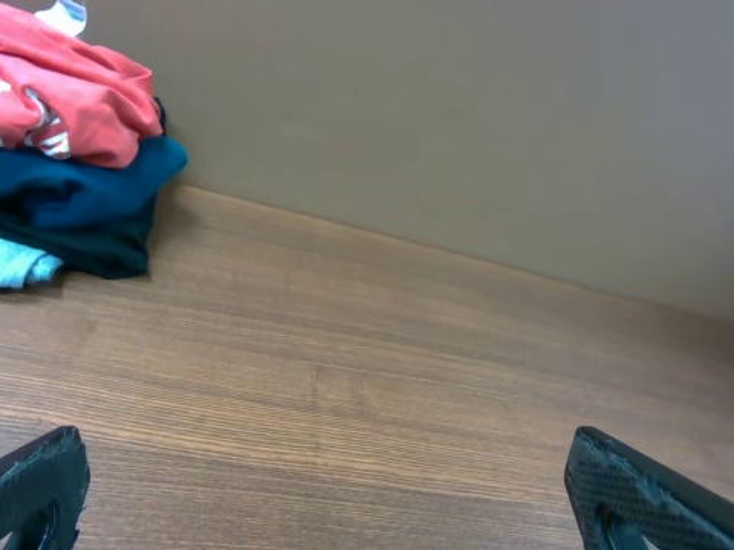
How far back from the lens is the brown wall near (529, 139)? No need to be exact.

60 centimetres

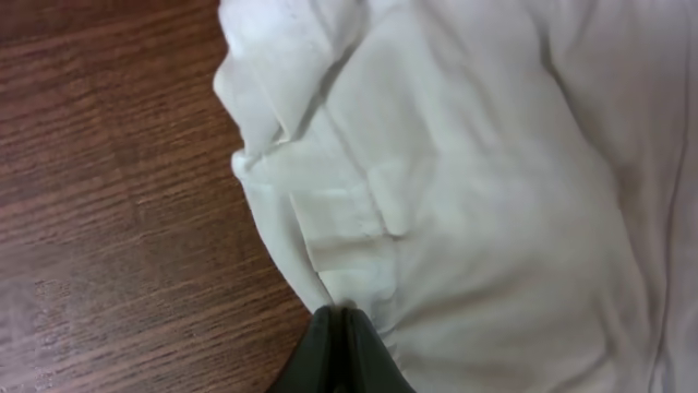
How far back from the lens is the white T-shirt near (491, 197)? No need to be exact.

10 centimetres

